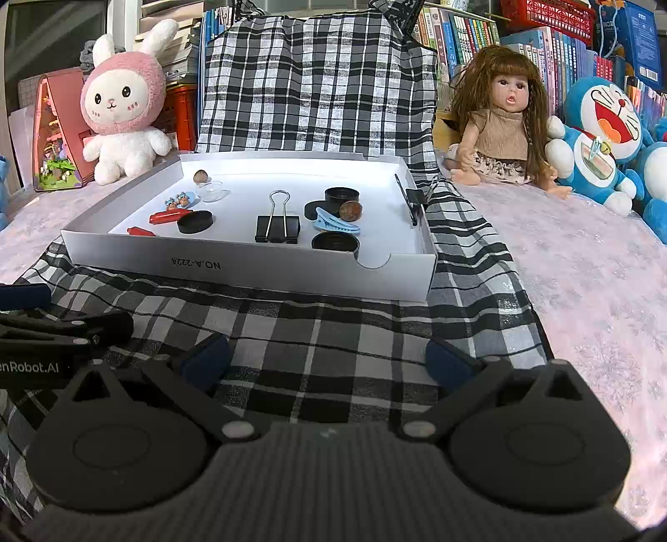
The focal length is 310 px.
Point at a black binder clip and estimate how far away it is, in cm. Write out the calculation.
Pixel: (283, 228)
Edges: (259, 215), (299, 217)
Span in the image = √((299 − 259)² + (217 − 215)²) = 40 px
Physical span ≈ 3.2 cm
Distance from the camera = focal length × physical span / span in the image = 310 × 3.2 / 40 = 24.8 cm
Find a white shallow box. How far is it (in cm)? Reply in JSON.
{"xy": [394, 266], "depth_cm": 17.2}
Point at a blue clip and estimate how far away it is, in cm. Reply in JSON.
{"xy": [327, 222], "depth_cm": 24.4}
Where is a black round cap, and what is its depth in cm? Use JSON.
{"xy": [198, 221], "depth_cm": 26.1}
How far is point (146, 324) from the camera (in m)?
0.162
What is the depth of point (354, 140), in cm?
45.8
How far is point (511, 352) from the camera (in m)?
0.148
